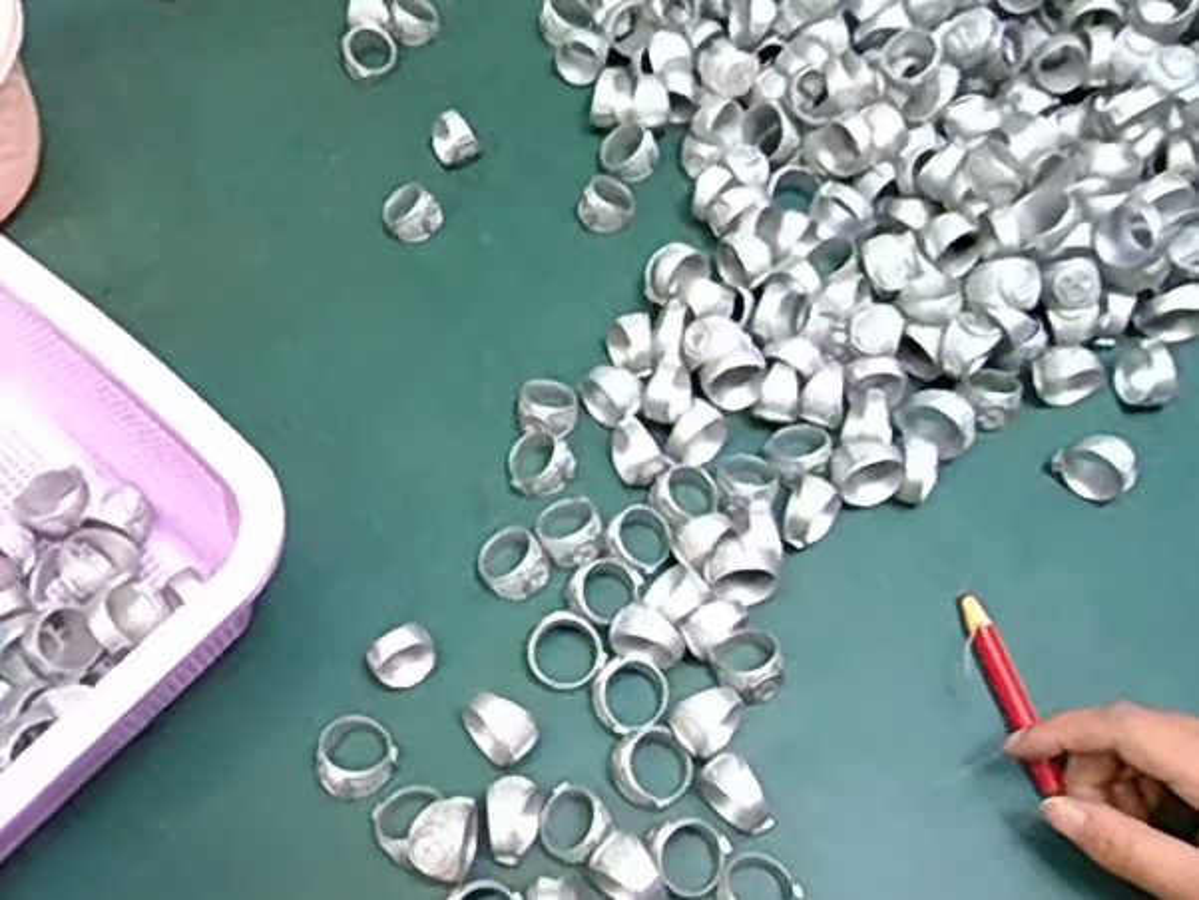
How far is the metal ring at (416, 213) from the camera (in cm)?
52.7
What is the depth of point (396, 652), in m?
0.412
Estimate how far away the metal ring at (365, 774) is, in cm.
40.4
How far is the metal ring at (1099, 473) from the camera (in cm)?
44.7
